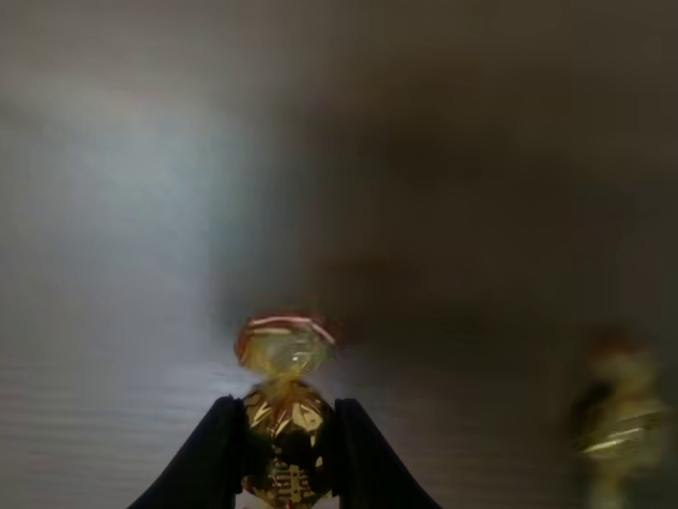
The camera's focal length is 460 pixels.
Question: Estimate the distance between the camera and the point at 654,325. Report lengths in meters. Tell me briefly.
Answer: The point at 654,325 sits about 0.154 metres away.

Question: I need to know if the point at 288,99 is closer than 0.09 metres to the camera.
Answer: no

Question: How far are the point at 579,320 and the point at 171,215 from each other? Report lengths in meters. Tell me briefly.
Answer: It's about 0.130 metres.

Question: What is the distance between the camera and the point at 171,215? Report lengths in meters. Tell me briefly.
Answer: Roughly 0.133 metres.

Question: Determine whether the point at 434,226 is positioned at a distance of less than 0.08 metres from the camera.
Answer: no

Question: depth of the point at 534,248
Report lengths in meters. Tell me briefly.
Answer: Estimated at 0.145 metres.

